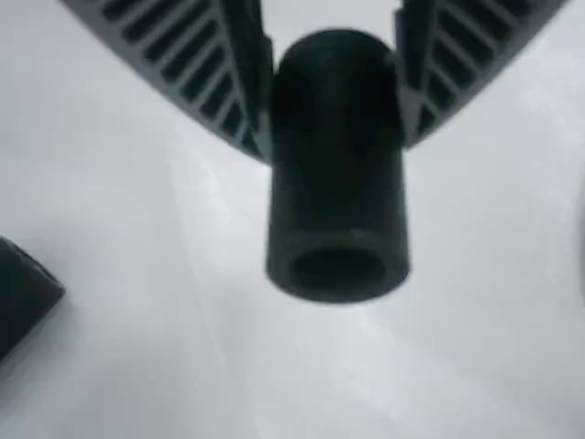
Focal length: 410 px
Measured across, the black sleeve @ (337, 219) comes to 3.7 cm.
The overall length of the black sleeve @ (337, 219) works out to 8.0 cm.
